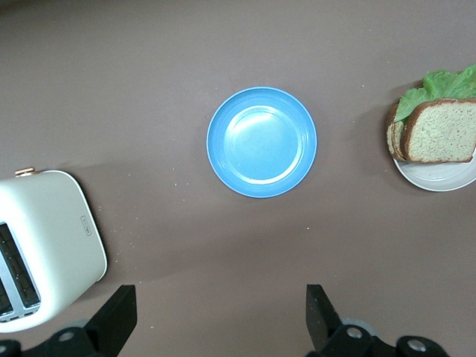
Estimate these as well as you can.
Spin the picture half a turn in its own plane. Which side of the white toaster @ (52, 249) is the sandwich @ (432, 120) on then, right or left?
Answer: Left.
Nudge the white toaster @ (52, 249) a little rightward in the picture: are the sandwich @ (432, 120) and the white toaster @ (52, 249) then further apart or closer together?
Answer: Closer together.
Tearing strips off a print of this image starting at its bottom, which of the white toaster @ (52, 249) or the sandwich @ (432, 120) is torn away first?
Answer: The white toaster.
